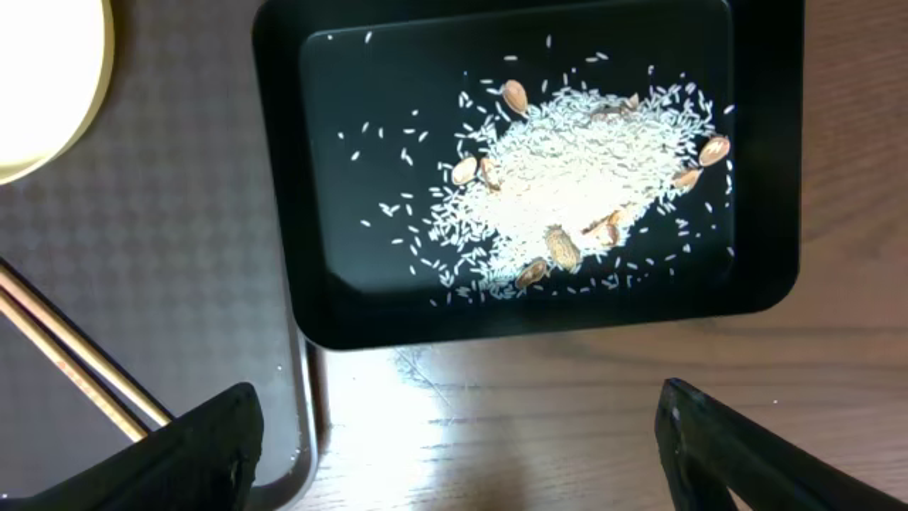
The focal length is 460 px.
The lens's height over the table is 10.9 in.
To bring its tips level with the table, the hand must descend 7.4 in.
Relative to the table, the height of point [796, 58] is 1.4 in.
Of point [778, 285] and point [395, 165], point [778, 285] is higher.
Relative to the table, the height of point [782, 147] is 1.1 in.
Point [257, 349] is 0.0 in above the table.
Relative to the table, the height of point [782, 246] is 1.2 in.
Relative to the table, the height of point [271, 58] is 0.8 in.
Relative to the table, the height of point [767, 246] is 0.9 in.
